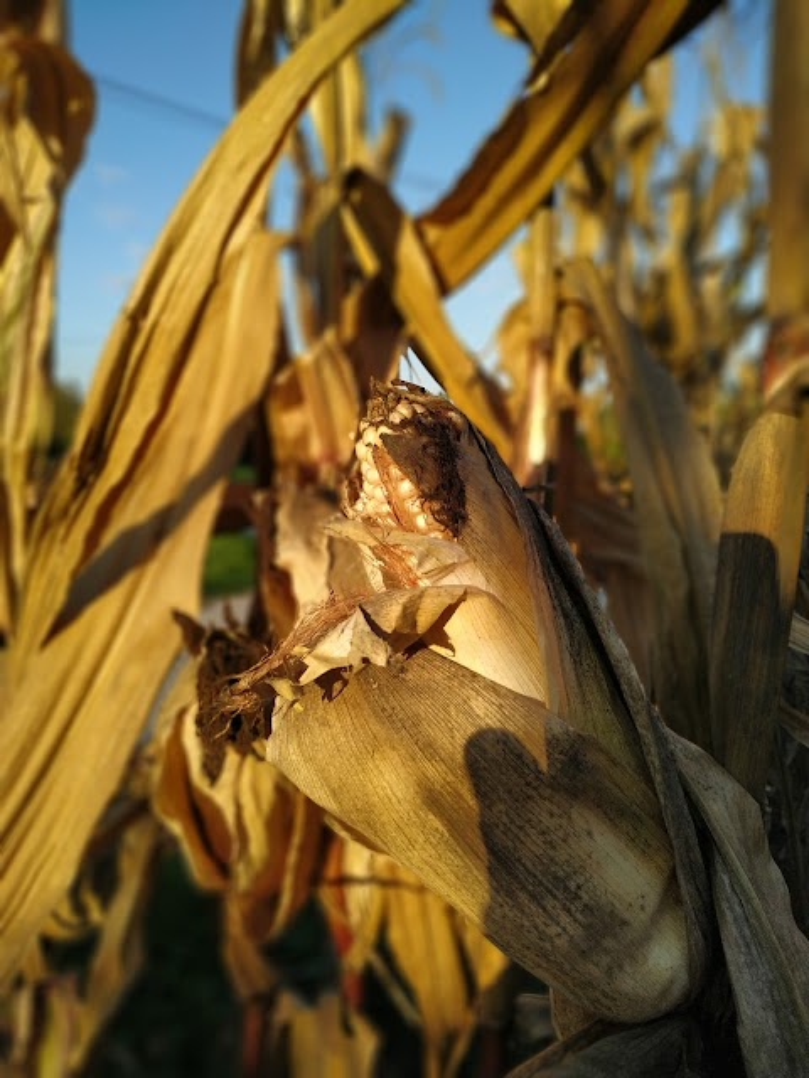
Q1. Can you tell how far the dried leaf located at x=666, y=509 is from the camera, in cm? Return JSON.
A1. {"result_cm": 78.1}

